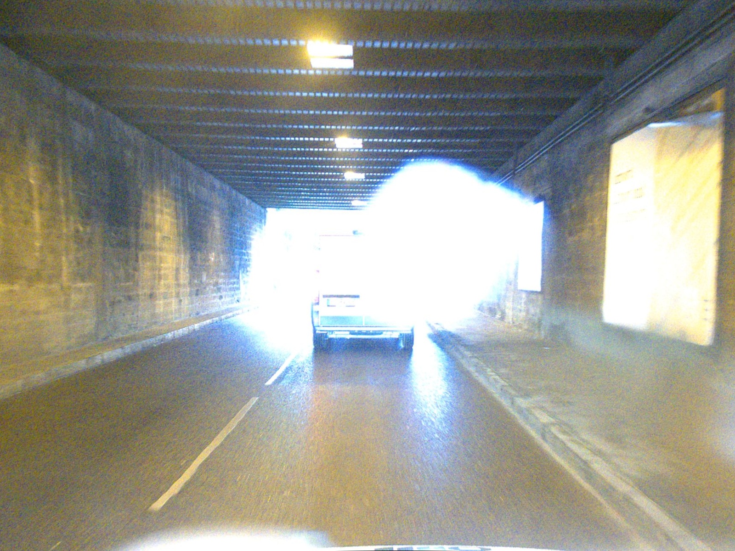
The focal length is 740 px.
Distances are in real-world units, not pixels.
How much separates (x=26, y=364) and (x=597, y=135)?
30.4 feet

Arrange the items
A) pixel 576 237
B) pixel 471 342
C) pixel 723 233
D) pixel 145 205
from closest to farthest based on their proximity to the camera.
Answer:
pixel 723 233
pixel 576 237
pixel 471 342
pixel 145 205

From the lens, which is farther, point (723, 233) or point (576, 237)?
point (576, 237)

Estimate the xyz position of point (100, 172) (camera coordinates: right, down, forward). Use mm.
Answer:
(-4975, -1820, 13999)

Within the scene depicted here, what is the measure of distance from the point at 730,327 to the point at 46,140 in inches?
395

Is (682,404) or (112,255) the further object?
(112,255)

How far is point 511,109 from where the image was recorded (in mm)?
14838

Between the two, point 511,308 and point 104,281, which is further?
point 511,308

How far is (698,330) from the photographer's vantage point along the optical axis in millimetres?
7852

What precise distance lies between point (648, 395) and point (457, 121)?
382 inches

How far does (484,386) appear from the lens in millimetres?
9651

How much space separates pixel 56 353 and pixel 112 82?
15.4ft

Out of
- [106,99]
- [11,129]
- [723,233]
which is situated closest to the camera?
[723,233]

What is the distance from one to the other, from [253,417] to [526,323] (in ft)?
34.4

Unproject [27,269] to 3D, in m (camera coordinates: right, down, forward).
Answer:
(-4.91, -0.08, 10.90)

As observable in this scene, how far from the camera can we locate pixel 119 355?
42.4ft

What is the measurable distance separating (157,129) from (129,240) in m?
3.56

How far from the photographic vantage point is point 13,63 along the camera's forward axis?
10720 mm

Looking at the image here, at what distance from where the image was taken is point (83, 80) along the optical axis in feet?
44.1

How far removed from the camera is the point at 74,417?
7715 mm

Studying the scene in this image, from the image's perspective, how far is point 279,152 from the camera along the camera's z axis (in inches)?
822

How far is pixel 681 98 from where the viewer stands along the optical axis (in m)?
8.48

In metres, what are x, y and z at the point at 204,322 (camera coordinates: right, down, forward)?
(-4.21, 1.16, 19.33)
